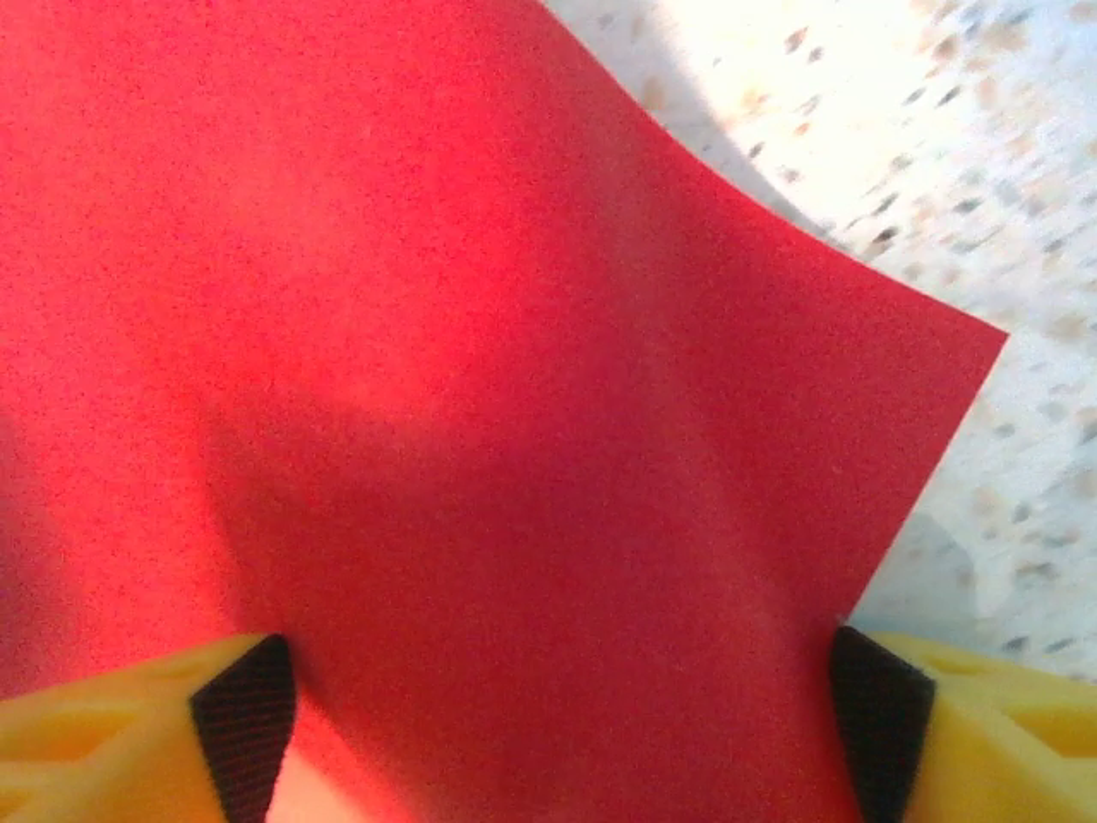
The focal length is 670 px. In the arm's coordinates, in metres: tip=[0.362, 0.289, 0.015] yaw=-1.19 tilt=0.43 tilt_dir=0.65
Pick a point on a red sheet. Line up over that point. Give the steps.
Red sheet: pixel (408, 369)
Spot straight below the gripper: (563, 659)
Error right in the picture ~ -0.021 m
Error up in the picture ~ 0.042 m
Picture right, in the arm's axes = (cos(yaw), sin(yaw)) = (cos(-1.19), sin(-1.19)) = (0.372, -0.928)
Picture up, in the arm's axes = (-sin(yaw), cos(yaw)) = (0.928, 0.372)
Move = error right * picture right + error up * picture up = -0.021 * (0.372, -0.928) + 0.042 * (0.928, 0.372) = (0.031, 0.035) m
Goal = tip + move = (0.362, 0.289) + (0.031, 0.035) = (0.393, 0.324) m
Length of the move = sqrt(0.031**2 + 0.035**2) = 0.047 m
Lined up before the move (within 0.02 m)? 0.047 >= 0.02, so no
